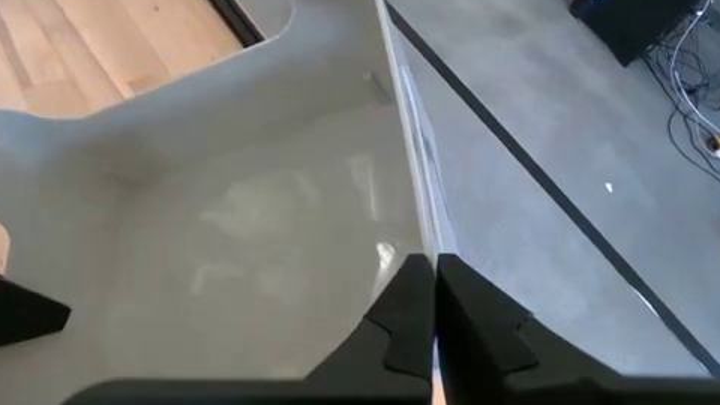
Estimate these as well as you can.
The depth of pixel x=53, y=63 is 51.8 centimeters.
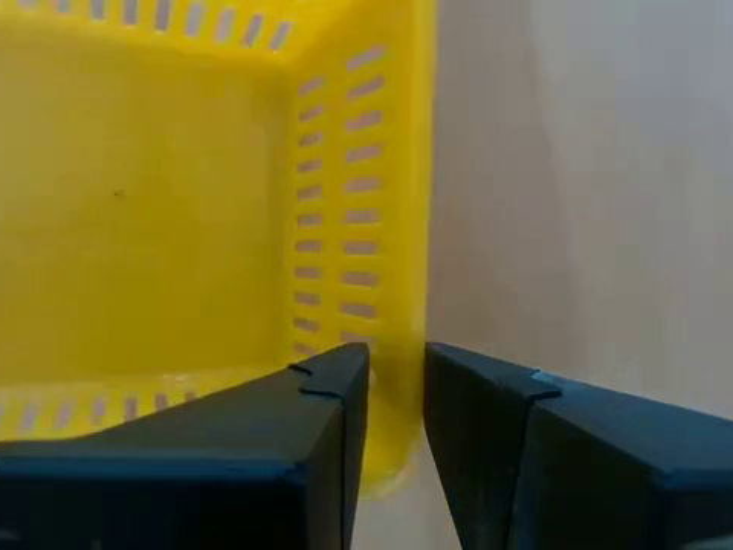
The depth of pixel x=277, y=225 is 15.2 centimeters.
